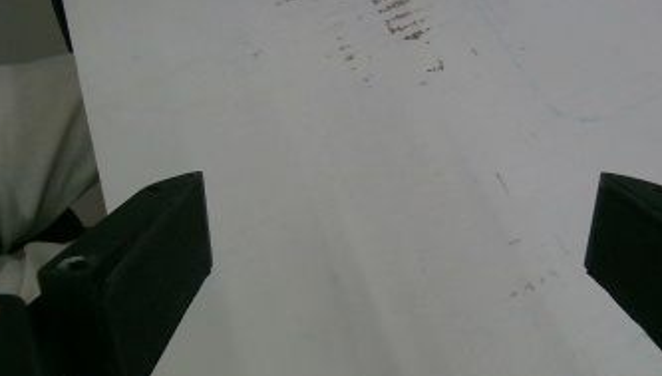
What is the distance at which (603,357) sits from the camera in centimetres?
23.6

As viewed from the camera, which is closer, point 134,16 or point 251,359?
point 251,359

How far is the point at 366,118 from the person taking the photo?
294mm

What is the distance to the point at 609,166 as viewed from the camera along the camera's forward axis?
279 mm

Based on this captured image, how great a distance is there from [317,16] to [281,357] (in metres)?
0.240

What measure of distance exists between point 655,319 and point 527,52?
0.934 ft

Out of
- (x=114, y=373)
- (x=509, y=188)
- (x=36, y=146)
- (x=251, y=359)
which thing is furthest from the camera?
(x=36, y=146)

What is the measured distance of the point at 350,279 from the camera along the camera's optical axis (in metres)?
0.254

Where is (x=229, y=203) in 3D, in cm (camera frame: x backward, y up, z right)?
(-27.3, -1.0, -6.2)

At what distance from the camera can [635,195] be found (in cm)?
7.9

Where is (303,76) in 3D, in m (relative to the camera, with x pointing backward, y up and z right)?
(-0.308, 0.080, -0.020)

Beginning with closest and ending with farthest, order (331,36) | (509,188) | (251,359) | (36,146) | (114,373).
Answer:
1. (114,373)
2. (251,359)
3. (509,188)
4. (331,36)
5. (36,146)

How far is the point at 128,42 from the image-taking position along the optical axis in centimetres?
31.9

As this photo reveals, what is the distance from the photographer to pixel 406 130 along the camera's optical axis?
0.290 m

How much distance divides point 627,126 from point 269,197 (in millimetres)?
254

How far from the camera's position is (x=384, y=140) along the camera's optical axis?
0.288 meters

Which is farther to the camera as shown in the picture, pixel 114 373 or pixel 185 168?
pixel 185 168

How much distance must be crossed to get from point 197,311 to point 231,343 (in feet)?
0.086

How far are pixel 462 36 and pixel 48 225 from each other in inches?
18.46

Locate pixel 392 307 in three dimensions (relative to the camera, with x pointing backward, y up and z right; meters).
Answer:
(-0.248, -0.068, 0.035)

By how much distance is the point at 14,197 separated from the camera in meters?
0.446

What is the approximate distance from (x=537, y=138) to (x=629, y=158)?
63 mm

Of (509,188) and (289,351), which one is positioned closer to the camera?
(289,351)
